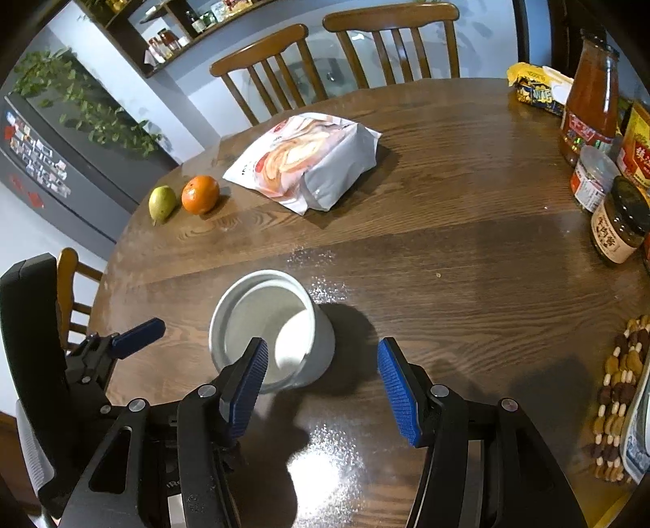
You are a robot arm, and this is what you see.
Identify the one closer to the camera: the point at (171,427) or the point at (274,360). point at (171,427)
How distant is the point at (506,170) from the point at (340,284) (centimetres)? 22.6
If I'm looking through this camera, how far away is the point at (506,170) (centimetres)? 20.2
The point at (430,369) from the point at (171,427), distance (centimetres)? 16.7
